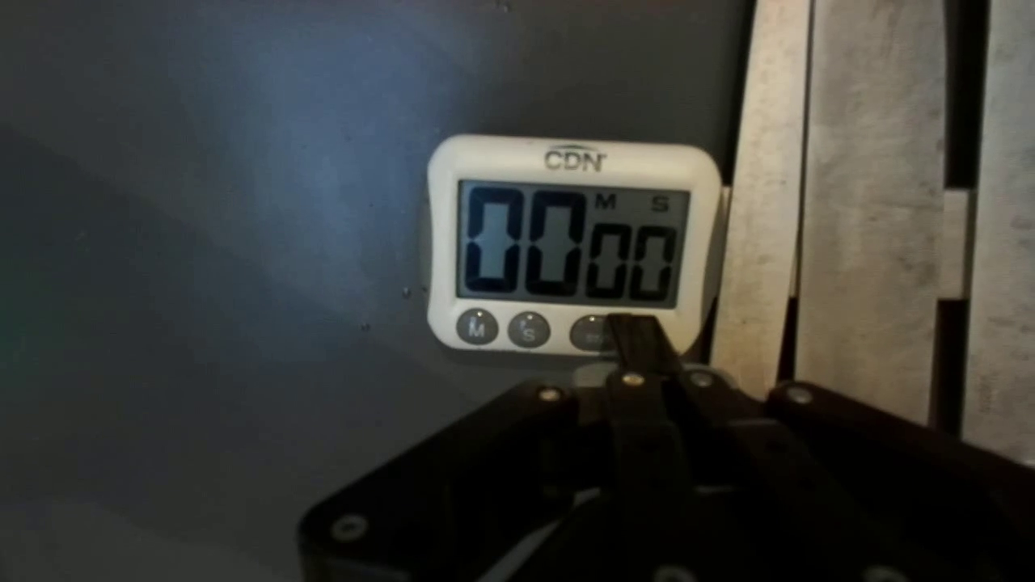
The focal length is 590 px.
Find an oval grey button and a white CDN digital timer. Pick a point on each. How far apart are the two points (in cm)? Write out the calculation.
Oval grey button: at (530, 328), depth ≈ 17.0 cm
White CDN digital timer: at (572, 219), depth ≈ 16.2 cm
Difference across the image ≈ 3.2 cm
Depth difference = 17.0 - 16.2 = 0.8 cm
Straight-line distance = √(difference across the image² + depth difference²) = √(3.2² + 0.8²) = 3.3 cm
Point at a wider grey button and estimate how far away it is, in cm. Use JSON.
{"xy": [591, 340], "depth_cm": 17.1}
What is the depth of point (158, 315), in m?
0.201
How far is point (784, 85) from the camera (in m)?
0.166
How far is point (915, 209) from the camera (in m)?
0.174
